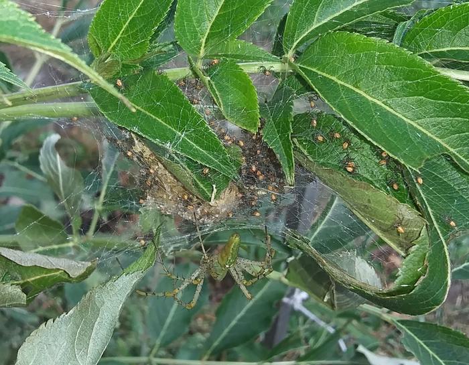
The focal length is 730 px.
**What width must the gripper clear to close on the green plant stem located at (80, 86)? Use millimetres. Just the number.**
3

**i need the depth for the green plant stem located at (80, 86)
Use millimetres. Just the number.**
230

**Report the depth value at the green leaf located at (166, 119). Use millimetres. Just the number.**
214

